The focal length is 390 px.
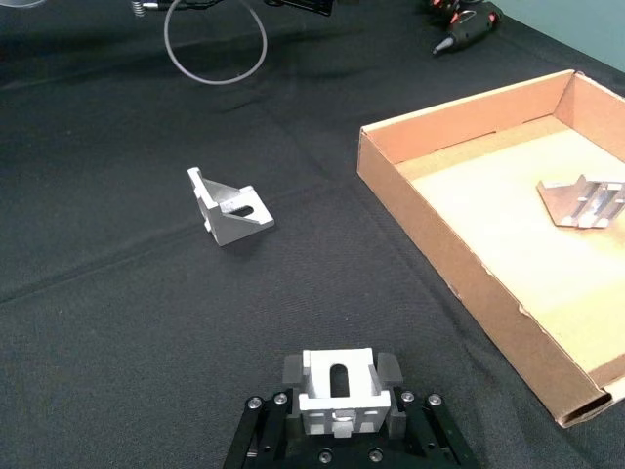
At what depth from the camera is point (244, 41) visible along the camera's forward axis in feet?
1.430

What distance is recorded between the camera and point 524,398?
0.605ft

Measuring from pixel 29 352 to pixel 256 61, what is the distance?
0.334 meters

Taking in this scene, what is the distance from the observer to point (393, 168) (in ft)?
0.790

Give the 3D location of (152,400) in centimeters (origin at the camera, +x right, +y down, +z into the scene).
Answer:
(-7.7, 8.0, 18.5)

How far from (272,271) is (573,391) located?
0.159 metres

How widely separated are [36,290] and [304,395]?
0.182 metres

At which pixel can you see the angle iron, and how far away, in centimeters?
(335, 388), 15.1 centimeters

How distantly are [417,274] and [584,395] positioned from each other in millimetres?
98

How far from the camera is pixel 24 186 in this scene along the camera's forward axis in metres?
0.283

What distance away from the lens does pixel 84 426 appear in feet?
0.581

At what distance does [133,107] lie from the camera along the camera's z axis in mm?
351

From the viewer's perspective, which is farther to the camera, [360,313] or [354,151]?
[354,151]

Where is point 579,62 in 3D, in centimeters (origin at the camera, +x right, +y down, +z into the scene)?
(28.4, -18.4, 40.5)

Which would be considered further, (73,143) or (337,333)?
(73,143)

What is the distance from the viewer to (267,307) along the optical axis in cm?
21.7

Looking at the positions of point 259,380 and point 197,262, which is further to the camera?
point 197,262

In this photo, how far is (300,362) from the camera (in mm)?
153
